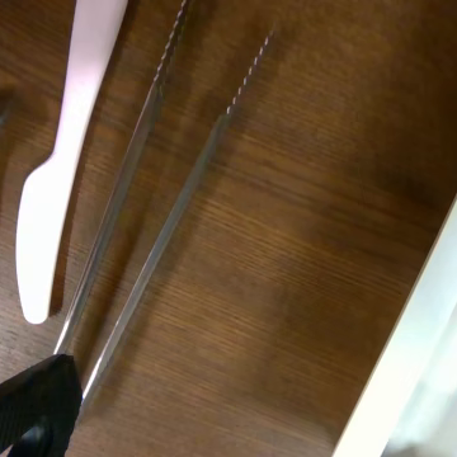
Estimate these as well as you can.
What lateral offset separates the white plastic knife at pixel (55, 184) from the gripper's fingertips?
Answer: Left: 10.6 centimeters
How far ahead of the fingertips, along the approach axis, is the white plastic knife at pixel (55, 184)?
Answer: Around 11.4 centimeters
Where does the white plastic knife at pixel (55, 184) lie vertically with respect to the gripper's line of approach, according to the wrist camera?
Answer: Up: 0.5 centimeters
